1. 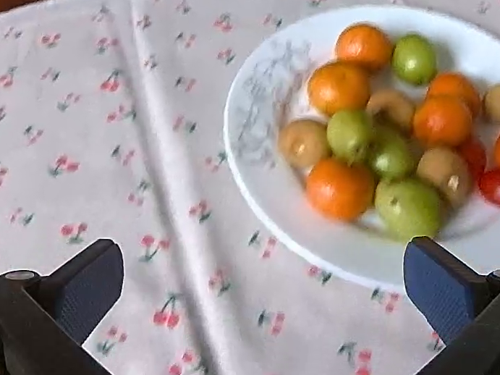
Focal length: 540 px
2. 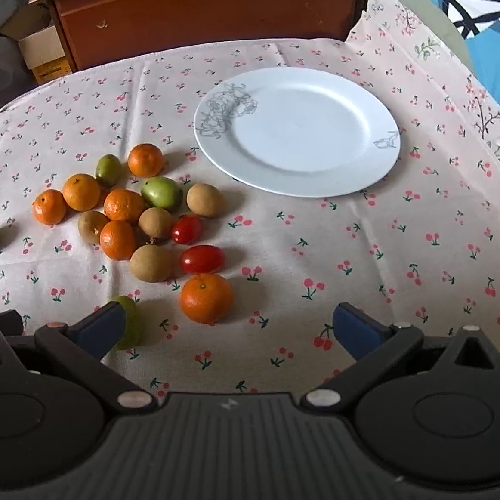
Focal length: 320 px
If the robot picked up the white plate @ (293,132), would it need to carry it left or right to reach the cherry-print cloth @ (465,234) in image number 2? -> right
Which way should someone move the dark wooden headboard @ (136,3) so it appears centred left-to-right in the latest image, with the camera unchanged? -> right
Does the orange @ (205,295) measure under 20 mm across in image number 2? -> nope
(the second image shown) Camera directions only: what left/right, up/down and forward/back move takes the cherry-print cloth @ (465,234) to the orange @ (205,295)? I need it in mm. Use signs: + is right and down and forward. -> [-222, +36, -31]
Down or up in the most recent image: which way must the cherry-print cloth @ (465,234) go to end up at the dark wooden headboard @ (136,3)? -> up
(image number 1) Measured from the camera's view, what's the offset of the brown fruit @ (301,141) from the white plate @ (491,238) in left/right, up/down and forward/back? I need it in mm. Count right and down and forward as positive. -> [-95, -49, +19]
